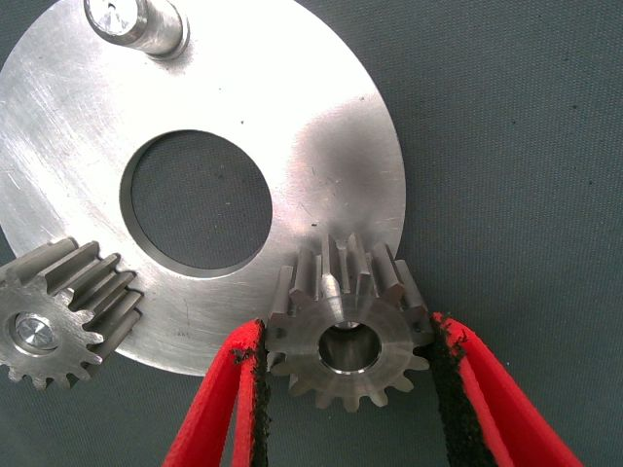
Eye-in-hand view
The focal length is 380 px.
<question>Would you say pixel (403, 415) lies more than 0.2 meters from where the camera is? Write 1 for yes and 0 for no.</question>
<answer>0</answer>
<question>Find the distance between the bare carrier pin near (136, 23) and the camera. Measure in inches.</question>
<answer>Around 3.4 inches.</answer>
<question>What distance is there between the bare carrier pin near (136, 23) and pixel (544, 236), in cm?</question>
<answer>It comes to 13.9 centimeters.</answer>
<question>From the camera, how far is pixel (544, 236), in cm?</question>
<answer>That's 13.1 centimeters.</answer>
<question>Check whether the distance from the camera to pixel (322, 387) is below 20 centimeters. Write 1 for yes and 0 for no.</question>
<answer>1</answer>
